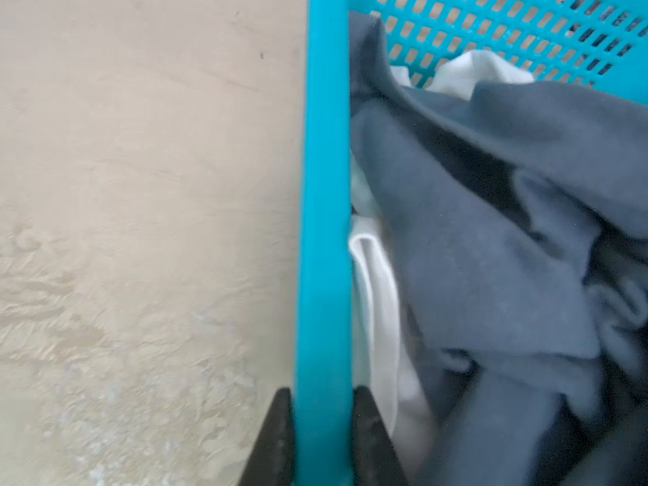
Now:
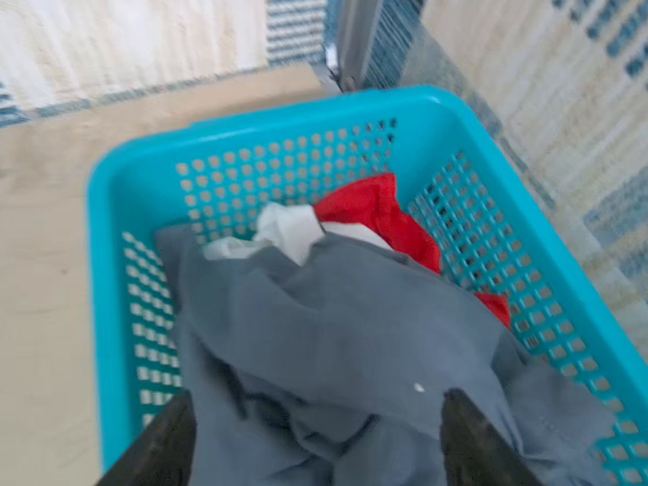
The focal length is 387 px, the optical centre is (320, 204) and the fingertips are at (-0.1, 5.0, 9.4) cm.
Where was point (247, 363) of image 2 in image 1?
[603, 181]
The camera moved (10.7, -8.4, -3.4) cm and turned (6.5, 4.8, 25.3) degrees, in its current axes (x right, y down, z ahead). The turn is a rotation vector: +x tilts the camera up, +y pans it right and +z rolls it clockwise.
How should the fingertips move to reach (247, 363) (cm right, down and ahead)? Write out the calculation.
In image 1: (603, 181)
Lens distortion: small
With the camera's turn undone = (603, 181) rotated by (-6.5, -4.8, -25.3) degrees = (528, 120)
Shift in x = 528 - 247 = 281 px
Pixels from centre = 528 - 320 = 208 px
Depth = (focal length · move right - pixels from centre · move ahead) / shift = (387 · 10.7 - 208 · (-3.4)) / 281 = (4140.9 - (-707.2)) / 281 = 4848.1 / 281 = 17.3 cm
Right of the camera ≈ -3.3 cm
Down from the camera ≈ 6.7 cm
Offset = (right, down, depth) - fingertips = (-3.3, 6.7, 17.3) - (-0.1, 5.0, 9.4) = (-3.2, 1.7, 7.9) cm
If I closed now, would that point be between the fingertips? no
